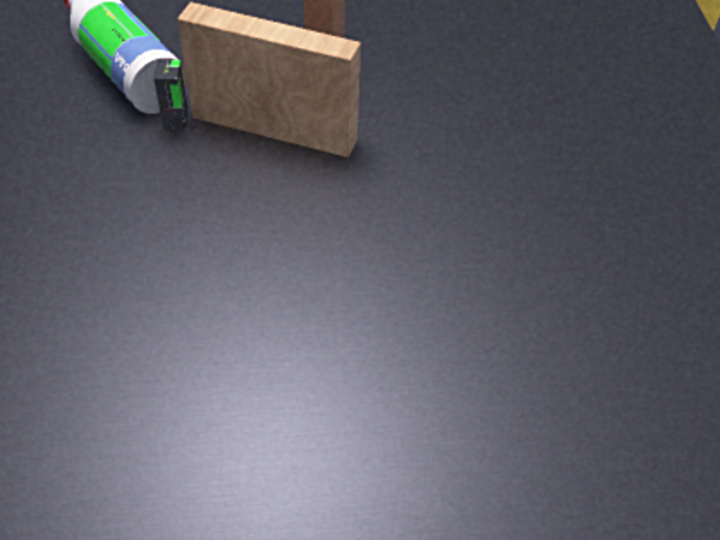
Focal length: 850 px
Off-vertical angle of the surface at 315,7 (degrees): 0°
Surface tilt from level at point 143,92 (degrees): 90°
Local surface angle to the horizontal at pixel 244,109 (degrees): 90°
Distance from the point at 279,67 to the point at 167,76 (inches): 5 in
